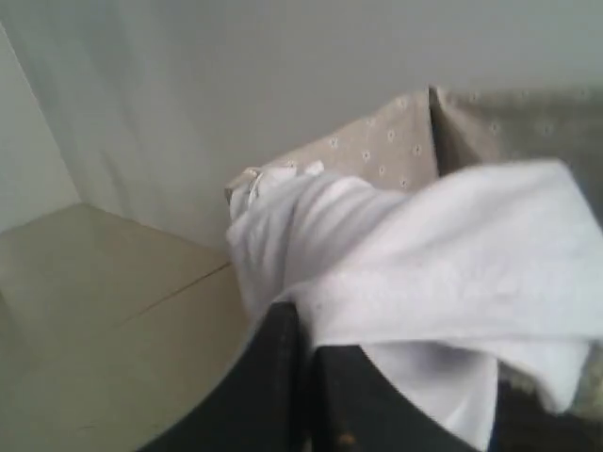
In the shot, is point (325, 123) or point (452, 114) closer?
point (452, 114)

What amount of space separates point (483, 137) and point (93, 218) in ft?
5.40

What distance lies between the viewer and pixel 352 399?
0.244 ft

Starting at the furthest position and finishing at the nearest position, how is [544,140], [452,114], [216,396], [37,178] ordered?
[37,178]
[452,114]
[544,140]
[216,396]

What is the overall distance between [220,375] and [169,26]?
2.230ft

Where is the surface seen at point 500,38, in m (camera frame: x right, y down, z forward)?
(0.203, -0.172, 0.475)

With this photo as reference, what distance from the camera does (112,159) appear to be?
148.0 centimetres

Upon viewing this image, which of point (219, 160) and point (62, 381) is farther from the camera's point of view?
point (219, 160)

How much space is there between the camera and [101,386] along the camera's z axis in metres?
0.79

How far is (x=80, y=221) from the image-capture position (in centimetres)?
179.7

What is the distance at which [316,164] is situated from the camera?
16.78 inches

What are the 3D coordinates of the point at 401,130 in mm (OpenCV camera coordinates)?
(109, -83, 497)

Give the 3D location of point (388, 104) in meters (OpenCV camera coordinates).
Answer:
(0.093, -0.108, 0.489)

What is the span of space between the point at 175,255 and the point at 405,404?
1246 millimetres

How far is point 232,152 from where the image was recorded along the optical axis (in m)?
0.97

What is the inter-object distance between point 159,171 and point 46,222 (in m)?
0.90

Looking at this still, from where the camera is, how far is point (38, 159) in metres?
1.91

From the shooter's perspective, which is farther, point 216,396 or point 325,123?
point 325,123

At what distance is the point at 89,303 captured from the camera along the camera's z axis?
110.4 centimetres

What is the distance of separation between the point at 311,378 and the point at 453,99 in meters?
0.44

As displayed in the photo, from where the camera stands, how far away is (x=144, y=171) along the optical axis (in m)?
1.34

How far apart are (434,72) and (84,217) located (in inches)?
64.66

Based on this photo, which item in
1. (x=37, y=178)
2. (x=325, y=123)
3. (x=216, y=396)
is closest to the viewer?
(x=216, y=396)
